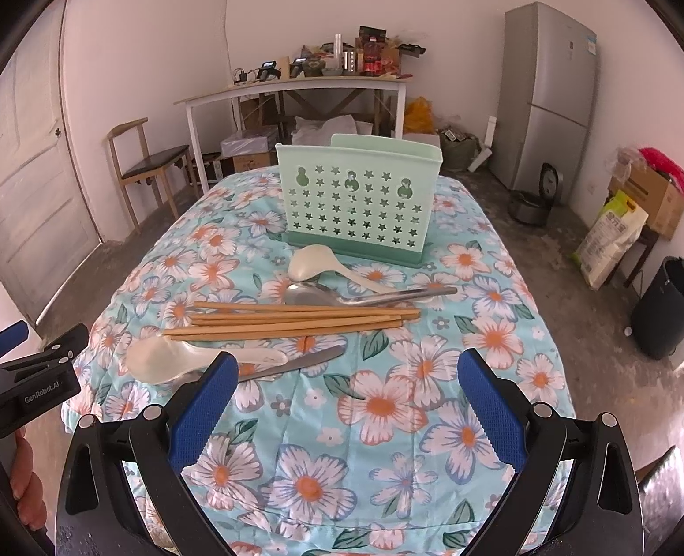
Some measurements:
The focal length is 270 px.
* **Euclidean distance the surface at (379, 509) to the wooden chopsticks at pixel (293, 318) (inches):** 7
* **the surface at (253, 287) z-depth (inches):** 11
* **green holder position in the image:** (357, 201)
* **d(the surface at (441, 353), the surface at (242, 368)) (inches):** 7
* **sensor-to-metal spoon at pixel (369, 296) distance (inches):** 11
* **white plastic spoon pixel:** (175, 355)
